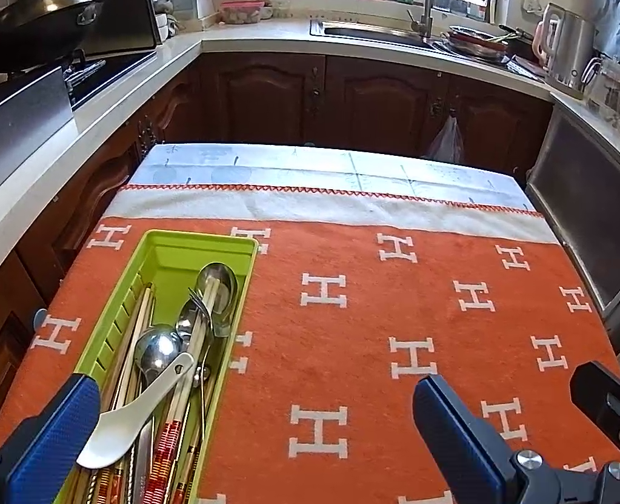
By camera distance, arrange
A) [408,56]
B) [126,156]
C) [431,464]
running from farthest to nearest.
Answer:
[408,56]
[126,156]
[431,464]

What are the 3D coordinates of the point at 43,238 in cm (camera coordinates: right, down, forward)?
(-33.0, -2.1, 37.9)

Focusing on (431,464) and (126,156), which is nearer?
(431,464)

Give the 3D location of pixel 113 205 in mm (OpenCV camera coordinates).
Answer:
(-264, -66, 453)

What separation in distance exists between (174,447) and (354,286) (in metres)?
0.237

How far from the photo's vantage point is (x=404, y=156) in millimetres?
1127

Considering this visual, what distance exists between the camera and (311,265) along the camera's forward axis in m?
0.404

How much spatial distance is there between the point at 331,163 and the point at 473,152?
747 millimetres

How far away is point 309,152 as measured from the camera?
0.606 m

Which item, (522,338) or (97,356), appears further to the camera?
(522,338)

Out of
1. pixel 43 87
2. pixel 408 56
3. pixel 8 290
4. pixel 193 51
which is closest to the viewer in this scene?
pixel 8 290

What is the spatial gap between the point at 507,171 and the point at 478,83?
333mm

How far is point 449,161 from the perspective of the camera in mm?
1084

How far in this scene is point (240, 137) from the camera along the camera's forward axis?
109.5cm

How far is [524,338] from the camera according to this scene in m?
0.356

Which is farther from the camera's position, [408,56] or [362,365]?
[408,56]

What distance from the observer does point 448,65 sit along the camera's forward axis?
0.931 metres

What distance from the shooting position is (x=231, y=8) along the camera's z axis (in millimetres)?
1094

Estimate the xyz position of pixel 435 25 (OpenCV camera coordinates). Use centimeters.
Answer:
(54.8, -92.1, 126.8)

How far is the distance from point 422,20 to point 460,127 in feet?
1.766

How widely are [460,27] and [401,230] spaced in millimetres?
1190

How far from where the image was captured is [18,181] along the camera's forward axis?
33.2cm
